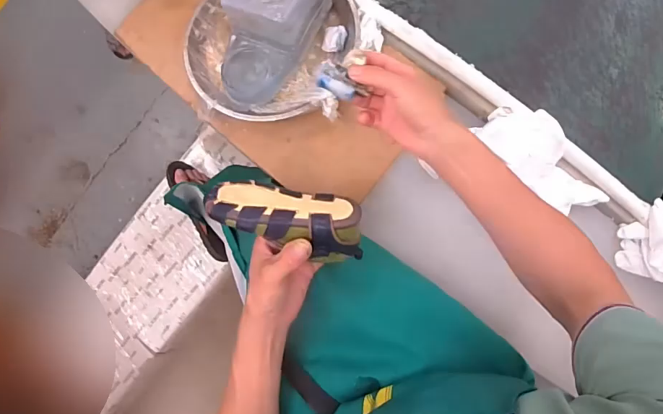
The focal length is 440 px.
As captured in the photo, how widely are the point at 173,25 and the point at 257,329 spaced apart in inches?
18.09

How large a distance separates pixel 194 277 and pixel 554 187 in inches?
31.09

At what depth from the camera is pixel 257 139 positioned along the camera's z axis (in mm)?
589

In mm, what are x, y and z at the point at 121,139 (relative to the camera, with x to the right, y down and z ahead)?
(-730, -204, 1403)

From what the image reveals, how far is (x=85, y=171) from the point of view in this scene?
4.589 feet

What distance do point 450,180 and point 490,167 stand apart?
0.135 feet

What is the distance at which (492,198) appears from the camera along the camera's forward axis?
1.340ft

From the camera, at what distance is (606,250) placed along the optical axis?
54.8 centimetres

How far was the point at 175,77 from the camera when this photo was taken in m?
0.583

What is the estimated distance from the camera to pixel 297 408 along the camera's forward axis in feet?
1.528

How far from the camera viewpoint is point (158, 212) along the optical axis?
3.373 feet

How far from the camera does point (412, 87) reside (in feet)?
1.341

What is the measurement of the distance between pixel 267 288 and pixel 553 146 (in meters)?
0.409

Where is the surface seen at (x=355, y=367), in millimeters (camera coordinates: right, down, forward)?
(23, 173, 452)

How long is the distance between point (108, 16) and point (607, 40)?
869 millimetres

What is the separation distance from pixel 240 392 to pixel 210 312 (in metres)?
0.606

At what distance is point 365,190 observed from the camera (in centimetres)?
59.1

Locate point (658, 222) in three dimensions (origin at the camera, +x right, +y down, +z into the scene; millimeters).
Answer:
(464, 47, 512)
